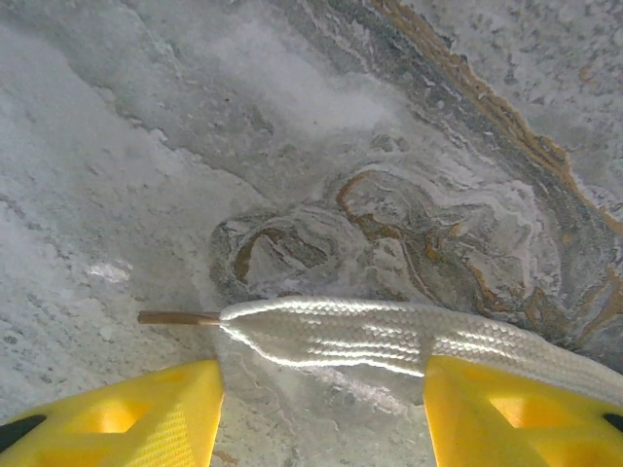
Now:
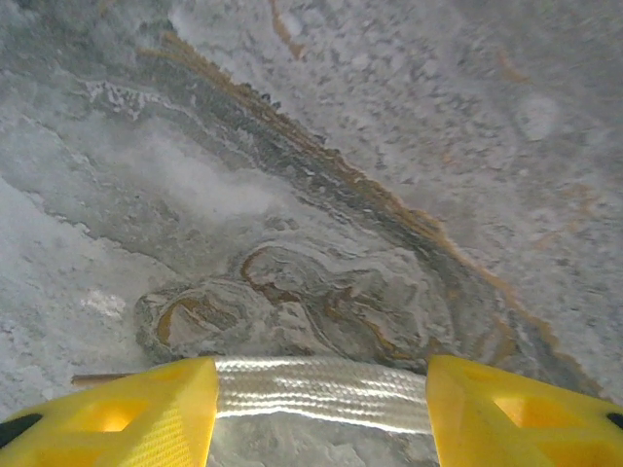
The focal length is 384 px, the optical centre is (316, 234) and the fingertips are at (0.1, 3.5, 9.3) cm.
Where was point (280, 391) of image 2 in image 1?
[368, 341]
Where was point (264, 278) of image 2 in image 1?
[362, 208]
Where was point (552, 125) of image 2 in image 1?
out of view
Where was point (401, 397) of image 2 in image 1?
[497, 353]
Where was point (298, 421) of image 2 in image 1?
[381, 376]
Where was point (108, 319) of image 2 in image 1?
[180, 249]
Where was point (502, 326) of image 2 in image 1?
[616, 279]
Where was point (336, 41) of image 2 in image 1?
out of view
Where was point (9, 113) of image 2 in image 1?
out of view
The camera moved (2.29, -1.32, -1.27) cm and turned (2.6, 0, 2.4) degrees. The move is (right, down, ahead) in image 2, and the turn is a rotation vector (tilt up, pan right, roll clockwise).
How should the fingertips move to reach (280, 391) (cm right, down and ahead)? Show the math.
Match in image 1: (368, 341)
Lens distortion: small
Corrected for the turn = (368, 341) rotated by (-2.6, 0, -2.4) degrees = (374, 358)
Shift in x = 374 - 280 = 94 px
Pixels from centre = 374 - 316 = 58 px
Depth = (focal length × move right - pixels from centre × move ahead) / shift = (384 × 2.29 - 58 × (-1.27)) / 94 = (879.36 - (-73.66)) / 94 = 953.02 / 94 = 10.1 cm
Right of the camera = (x - centre x) × depth / focal length = (280 - 316) × 10.1 / 384 = -0.9 cm
Down from the camera = (y - centre y) × depth / focal length = (391 - 234) × 10.1 / 384 = 4.1 cm
From the fingertips = (right, down, depth) - fingertips = (-0.9, 4.1, 10.1) - (0.1, 3.5, 9.3) = (-1.0, 0.6, 0.8) cm
If I closed now, would that point be between the fingertips? yes
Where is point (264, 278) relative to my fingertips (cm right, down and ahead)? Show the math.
Match in image 1: (362, 208)
Lens distortion: small
Corrected for the turn = (362, 208) rotated by (-2.6, 0, -2.4) degrees = (361, 224)
Shift in x = 361 - 264 = 97 px
Pixels from centre = 361 - 316 = 45 px
Depth = (focal length × move right - pixels from centre × move ahead) / shift = (384 × 2.29 - 45 × (-1.27)) / 97 = (879.36 - (-57.15)) / 97 = 936.51 / 97 = 9.7 cm
Right of the camera = (x - centre x) × depth / focal length = (264 - 316) × 9.7 / 384 = -1.3 cm
Down from the camera = (y - centre y) × depth / focal length = (278 - 234) × 9.7 / 384 = 1.1 cm
From the fingertips = (right, down, depth) - fingertips = (-1.3, 1.1, 9.7) - (0.1, 3.5, 9.3) = (-1.4, -2.4, 0.4) cm
If I closed now, would that point be between the fingertips? no
